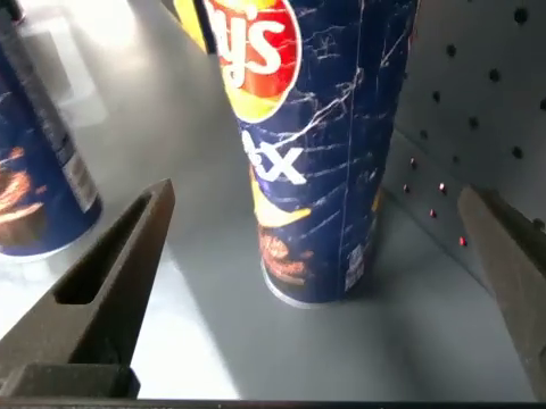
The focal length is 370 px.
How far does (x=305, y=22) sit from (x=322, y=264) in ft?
0.397

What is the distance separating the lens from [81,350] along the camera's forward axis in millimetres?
70

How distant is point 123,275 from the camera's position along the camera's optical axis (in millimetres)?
88

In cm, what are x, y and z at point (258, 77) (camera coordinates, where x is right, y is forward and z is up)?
(-0.4, 10.5, 3.6)

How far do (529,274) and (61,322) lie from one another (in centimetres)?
10.1

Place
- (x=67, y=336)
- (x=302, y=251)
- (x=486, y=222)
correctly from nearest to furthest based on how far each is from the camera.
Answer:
1. (x=67, y=336)
2. (x=486, y=222)
3. (x=302, y=251)

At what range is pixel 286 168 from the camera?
0.435 feet

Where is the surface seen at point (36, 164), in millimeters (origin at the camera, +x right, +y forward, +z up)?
(-124, 200, 21)

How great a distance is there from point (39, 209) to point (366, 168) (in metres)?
0.182

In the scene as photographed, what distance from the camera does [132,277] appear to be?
0.092m

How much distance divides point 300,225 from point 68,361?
10.6 cm

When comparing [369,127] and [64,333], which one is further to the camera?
[369,127]

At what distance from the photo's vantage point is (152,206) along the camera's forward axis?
10.7 centimetres

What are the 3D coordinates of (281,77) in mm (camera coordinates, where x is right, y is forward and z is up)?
(2, 103, 35)

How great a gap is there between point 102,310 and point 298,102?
0.074 m

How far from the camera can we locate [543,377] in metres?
0.079

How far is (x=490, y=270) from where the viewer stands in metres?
0.100

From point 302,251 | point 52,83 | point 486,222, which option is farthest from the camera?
point 52,83

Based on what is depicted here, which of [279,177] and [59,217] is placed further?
[59,217]

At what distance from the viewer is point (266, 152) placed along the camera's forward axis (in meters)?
0.129

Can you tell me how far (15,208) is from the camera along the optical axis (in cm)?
20.5

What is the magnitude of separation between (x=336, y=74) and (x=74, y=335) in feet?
0.287

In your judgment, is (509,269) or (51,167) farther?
(51,167)
